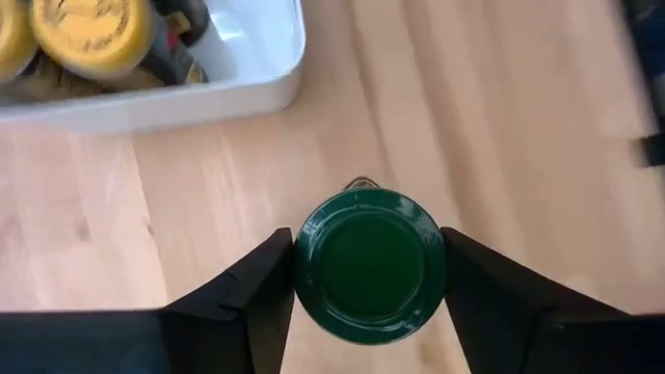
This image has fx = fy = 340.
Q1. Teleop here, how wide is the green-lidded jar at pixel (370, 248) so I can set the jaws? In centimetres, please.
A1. Roughly 4.3 cm

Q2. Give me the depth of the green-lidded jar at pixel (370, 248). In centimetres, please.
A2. Roughly 9.1 cm

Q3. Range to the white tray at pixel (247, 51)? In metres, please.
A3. Roughly 0.266 m

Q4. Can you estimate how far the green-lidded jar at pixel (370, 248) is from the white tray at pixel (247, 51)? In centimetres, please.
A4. Roughly 22.9 cm

